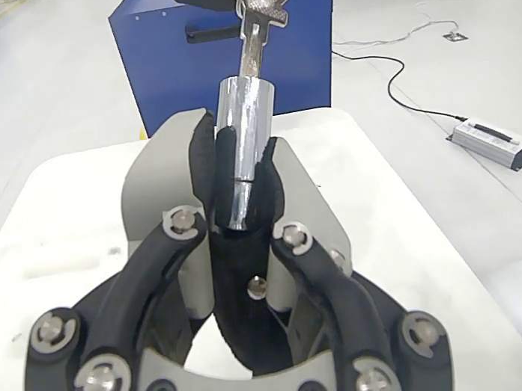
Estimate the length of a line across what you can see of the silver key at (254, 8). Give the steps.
True size ~ 1.7 cm
Opposite edges: (236, 11), (283, 6)
Size in pixels = sqrt((283 - 236)**2 + (11 - 6)**2) = 47 px
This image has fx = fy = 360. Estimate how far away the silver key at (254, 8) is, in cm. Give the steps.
Distance from the camera = focal length * true size / size in pixels = 360 * 1.7 / 47 = 13.0 cm
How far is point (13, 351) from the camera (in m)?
0.342
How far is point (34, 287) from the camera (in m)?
0.404
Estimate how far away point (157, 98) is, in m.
0.727
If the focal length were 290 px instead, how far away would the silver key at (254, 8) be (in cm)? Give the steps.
Distance from the camera = focal length * true size / size in pixels = 290 * 1.7 / 47 = 10.5 cm
